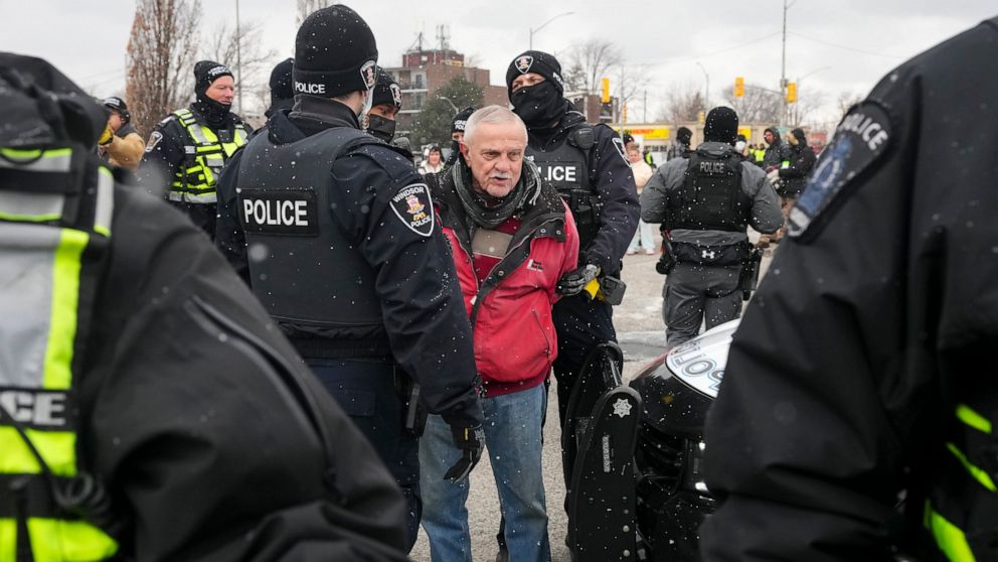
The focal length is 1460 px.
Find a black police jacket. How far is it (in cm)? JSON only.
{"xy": [375, 256], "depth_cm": 351.7}
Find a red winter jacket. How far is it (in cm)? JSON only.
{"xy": [514, 285], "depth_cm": 403.0}
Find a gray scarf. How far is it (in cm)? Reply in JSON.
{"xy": [505, 203], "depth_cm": 411.2}
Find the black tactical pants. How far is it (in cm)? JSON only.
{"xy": [377, 421], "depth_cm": 364.3}
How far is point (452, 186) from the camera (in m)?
4.17
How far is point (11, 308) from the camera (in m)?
2.09
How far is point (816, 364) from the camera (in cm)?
222.3
